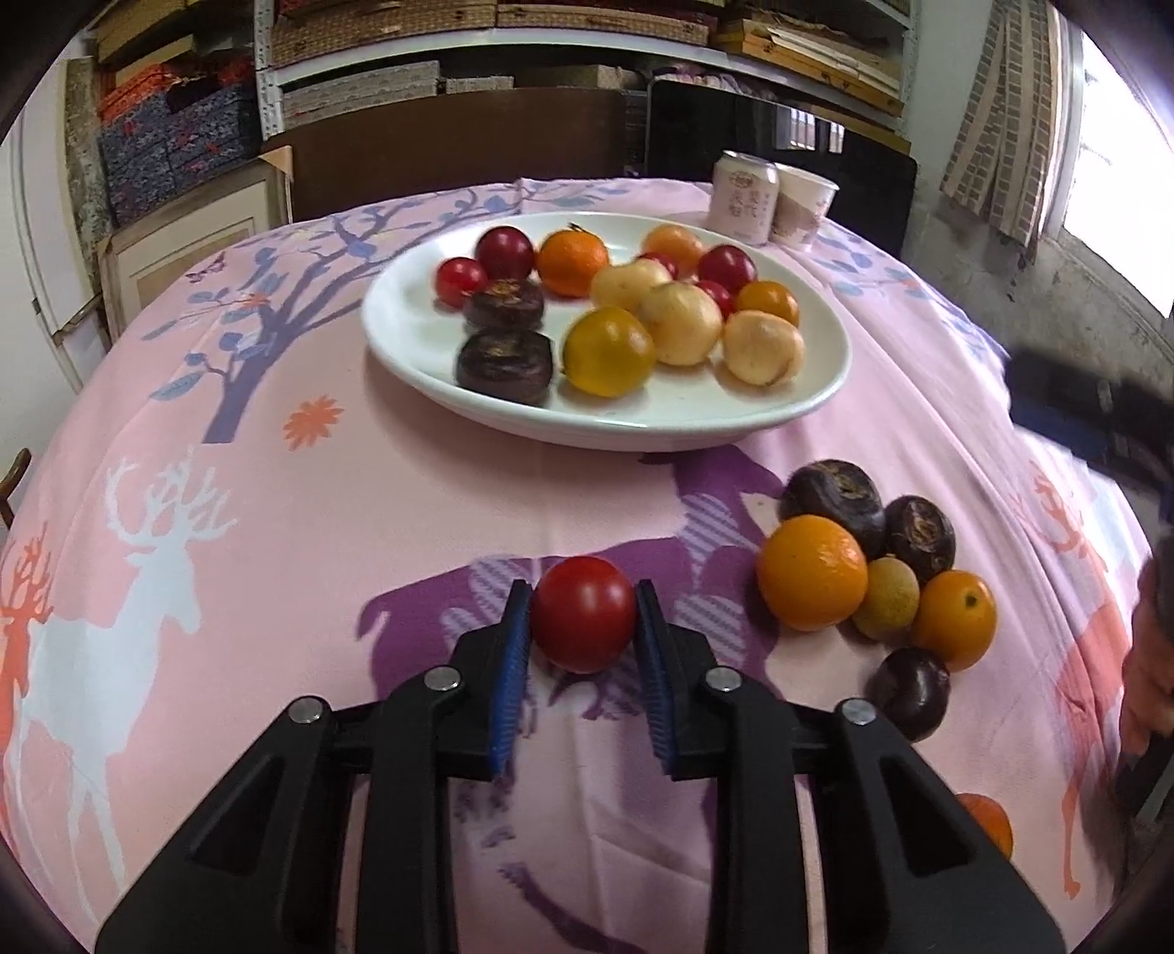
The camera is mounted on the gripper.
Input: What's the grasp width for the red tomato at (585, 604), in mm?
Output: Looks like 28 millimetres.
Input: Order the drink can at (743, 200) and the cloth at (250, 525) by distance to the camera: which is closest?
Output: That's the cloth.
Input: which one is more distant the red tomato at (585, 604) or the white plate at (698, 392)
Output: The white plate is farther.
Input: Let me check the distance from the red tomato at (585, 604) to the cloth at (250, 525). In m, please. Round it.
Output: 0.14 metres or so.
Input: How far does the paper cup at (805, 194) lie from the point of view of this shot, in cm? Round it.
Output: I'd estimate 34 centimetres.
